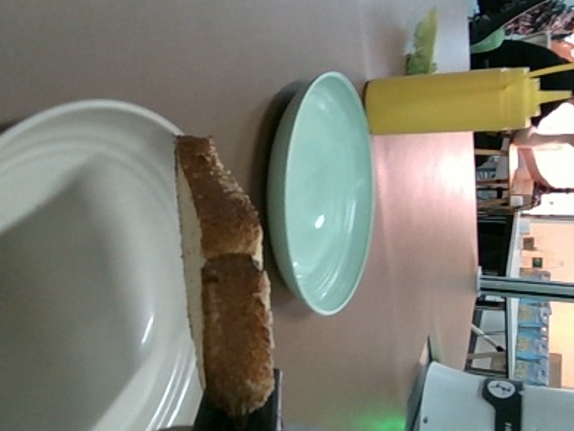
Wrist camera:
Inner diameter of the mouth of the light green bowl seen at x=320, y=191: 19 centimetres
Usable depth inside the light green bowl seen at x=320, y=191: 2 centimetres
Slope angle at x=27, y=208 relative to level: 3°
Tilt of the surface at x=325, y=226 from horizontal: 4°
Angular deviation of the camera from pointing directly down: 65°
